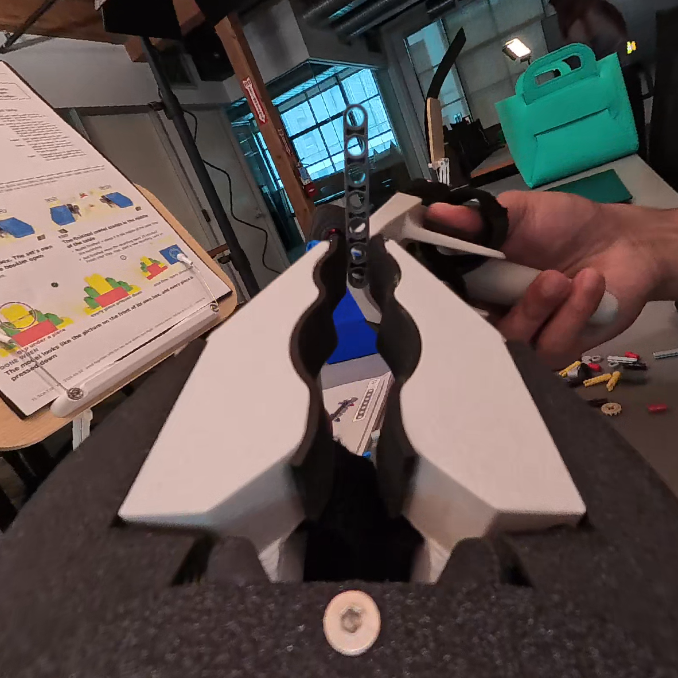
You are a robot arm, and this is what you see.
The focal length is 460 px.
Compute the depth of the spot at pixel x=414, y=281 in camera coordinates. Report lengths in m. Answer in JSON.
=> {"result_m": 0.113}
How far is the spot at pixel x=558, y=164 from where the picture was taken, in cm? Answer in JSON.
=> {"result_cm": 121.2}
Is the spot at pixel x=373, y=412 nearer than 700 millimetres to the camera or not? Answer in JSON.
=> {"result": true}
